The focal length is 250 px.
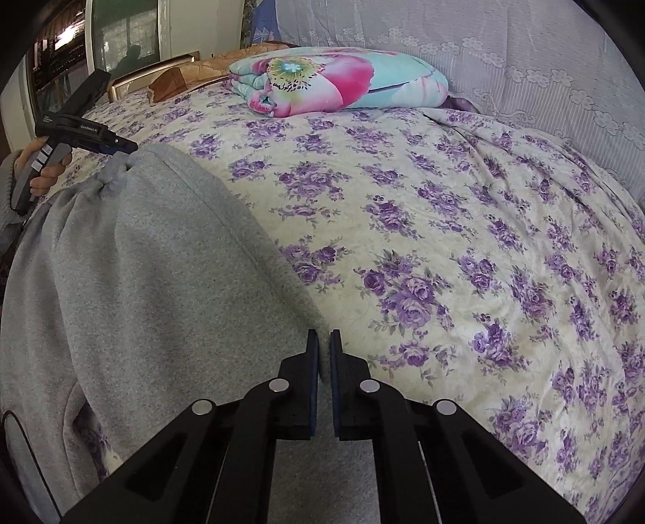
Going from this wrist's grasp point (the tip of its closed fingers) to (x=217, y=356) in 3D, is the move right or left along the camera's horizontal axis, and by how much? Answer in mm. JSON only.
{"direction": "left", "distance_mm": 67}

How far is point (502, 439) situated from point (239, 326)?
0.675 feet

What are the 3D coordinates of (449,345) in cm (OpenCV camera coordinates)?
(9.1, 5.1, 16.0)

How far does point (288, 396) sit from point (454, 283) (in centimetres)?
17.6

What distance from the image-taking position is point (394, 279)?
0.19 m

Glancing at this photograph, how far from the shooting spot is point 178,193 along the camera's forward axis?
0.675 ft

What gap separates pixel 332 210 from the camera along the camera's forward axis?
23.3 cm

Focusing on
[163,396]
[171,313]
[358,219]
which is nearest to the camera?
[163,396]

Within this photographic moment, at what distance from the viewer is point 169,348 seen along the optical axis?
127mm

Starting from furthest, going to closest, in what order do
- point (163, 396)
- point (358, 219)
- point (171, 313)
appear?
point (358, 219) > point (171, 313) > point (163, 396)

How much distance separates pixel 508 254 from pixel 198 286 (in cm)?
30.8

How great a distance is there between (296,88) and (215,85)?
421 mm

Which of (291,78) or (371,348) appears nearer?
(371,348)

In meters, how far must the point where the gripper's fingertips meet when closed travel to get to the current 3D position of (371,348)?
0.04

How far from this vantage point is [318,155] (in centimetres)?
29.2

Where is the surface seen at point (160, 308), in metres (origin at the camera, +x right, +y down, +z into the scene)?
(-0.109, 0.022, 0.139)

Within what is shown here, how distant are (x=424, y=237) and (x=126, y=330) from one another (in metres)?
0.26

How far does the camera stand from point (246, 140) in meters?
0.30

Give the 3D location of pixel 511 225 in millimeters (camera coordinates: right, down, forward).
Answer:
(246, -65, 255)

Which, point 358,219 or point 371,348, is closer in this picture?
point 371,348

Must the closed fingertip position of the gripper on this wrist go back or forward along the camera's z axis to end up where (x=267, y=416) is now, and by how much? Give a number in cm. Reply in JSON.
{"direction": "back", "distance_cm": 6.6}

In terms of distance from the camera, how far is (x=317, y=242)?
0.678ft

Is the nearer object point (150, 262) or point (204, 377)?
point (204, 377)

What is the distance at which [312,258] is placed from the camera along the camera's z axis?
19.6cm

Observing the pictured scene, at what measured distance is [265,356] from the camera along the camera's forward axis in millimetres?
144

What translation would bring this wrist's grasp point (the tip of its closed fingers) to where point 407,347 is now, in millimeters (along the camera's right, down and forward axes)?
(55, 12, 28)

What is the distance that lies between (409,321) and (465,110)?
55.4 cm
